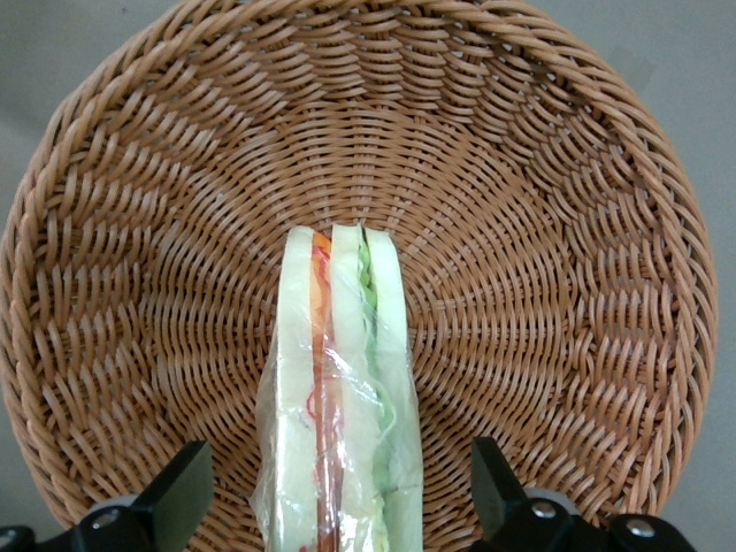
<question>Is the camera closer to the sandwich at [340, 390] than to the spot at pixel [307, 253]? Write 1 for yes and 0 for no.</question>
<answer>1</answer>
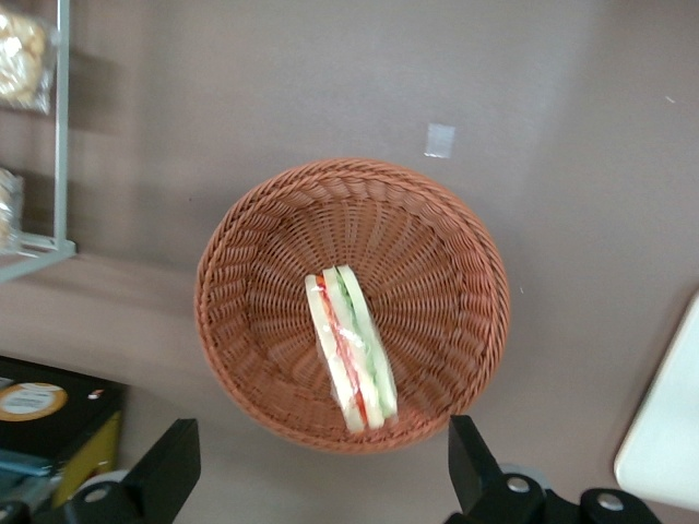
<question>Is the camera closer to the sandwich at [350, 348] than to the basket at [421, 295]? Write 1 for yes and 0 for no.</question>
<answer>1</answer>
